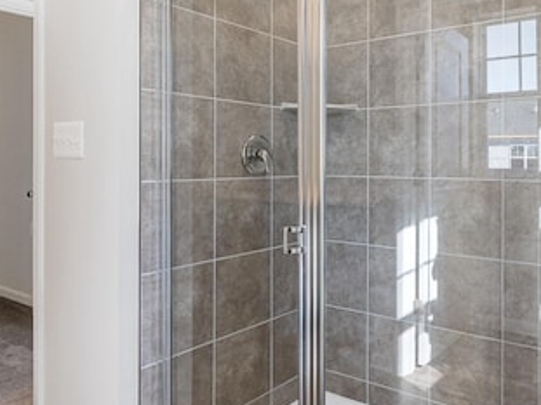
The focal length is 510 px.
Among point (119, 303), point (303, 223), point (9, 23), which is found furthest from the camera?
point (9, 23)

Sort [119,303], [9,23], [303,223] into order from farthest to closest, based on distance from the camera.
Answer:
[9,23], [119,303], [303,223]

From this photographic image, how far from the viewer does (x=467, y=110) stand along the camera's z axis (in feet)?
4.96

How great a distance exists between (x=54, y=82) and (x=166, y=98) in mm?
415

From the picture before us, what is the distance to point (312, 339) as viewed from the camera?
146 centimetres

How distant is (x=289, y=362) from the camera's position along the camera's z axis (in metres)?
1.54

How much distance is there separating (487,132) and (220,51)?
0.90 meters

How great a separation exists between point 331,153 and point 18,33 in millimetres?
4045

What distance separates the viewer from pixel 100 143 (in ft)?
5.73

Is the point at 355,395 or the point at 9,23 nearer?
the point at 355,395

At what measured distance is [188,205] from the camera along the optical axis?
1793 mm

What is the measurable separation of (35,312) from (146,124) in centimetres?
84

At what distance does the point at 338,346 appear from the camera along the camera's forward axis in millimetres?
1548

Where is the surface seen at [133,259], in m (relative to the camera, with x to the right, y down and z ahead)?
(-0.42, 0.17, 1.76)

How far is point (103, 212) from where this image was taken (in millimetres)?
1749

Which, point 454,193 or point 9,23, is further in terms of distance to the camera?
point 9,23

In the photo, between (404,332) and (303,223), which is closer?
(303,223)

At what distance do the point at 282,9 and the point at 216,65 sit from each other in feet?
1.06

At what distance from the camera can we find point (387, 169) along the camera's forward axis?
1.67m

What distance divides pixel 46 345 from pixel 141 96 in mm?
971

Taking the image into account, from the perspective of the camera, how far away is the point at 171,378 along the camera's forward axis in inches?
73.3

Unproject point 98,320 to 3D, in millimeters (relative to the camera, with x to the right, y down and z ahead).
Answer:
(-528, 369, 1808)

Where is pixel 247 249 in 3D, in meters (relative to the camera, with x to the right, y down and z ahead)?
(-0.06, 0.14, 1.68)
